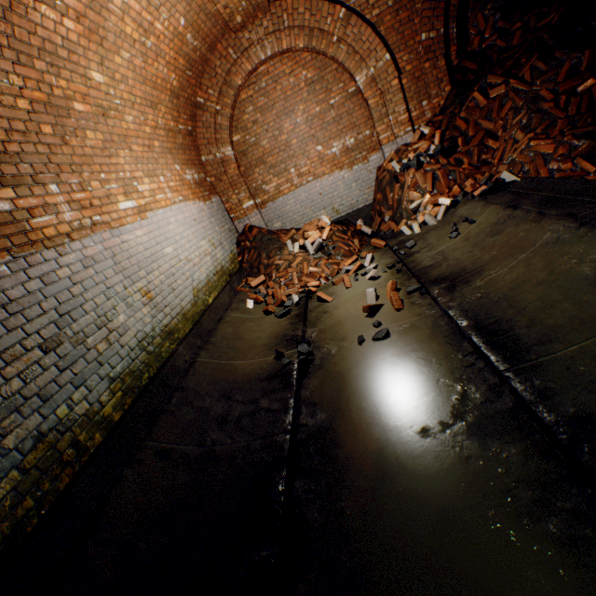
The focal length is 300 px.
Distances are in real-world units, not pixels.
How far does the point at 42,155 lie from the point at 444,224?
17.0 ft

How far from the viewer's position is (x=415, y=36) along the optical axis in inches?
227

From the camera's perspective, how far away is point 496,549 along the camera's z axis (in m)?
1.42

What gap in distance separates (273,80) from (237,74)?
0.79m

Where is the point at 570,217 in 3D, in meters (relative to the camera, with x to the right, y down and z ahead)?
(2.60, -0.77, 2.84)

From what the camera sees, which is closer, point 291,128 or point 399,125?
point 399,125

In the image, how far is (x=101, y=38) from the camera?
3.50m

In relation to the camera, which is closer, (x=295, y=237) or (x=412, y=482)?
(x=412, y=482)

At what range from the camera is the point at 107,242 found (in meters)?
3.35

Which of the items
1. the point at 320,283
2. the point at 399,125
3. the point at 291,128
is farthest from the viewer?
the point at 291,128

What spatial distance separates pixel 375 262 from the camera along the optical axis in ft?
17.7

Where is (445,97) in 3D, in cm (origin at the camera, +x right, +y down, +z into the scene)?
(300, -407, 605)

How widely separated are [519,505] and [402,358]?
1.43m

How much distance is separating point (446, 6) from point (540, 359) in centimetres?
695

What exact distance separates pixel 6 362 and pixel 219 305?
3.04 metres

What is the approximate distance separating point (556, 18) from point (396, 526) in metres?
7.89

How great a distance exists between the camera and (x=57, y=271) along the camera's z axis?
2670 millimetres

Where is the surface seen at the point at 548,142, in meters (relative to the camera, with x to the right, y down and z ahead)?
(3.52, -2.17, 4.18)

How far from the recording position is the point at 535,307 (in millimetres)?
2439

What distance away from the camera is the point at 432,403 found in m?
2.28

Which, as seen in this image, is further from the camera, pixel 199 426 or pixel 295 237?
pixel 295 237

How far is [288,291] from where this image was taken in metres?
5.46

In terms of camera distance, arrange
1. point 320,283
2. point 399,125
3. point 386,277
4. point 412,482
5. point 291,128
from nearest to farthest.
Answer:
point 412,482 → point 386,277 → point 320,283 → point 399,125 → point 291,128
